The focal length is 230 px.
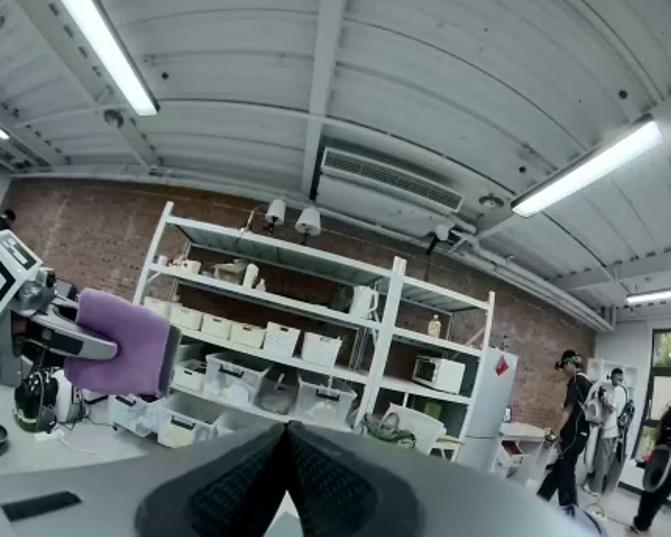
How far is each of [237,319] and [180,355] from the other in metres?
0.711

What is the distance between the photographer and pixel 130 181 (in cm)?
225.8

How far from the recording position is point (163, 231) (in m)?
1.629

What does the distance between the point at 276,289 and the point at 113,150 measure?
9.089 ft

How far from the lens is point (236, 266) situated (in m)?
1.778

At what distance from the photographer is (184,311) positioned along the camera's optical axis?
4.911 feet

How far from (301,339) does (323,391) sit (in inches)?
27.60

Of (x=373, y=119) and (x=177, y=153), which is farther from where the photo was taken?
(x=177, y=153)

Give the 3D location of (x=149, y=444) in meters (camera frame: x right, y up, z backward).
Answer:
(-1.392, -1.318, -1.128)

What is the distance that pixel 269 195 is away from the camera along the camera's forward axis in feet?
7.866

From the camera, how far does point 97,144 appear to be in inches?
75.01

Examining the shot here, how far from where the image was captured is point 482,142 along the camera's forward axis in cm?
168.5

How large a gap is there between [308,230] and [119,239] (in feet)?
7.391

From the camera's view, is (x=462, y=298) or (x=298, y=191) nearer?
(x=462, y=298)

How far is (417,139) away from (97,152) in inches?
145.87

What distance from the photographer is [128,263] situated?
2.042 m

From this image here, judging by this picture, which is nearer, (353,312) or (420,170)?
(353,312)

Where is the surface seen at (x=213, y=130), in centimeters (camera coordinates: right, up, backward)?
(-111.8, 138.9, -197.7)

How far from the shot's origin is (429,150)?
6.279ft

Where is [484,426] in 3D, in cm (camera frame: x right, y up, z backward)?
(148.7, -141.5, -180.1)

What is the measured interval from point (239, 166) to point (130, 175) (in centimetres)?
135.3
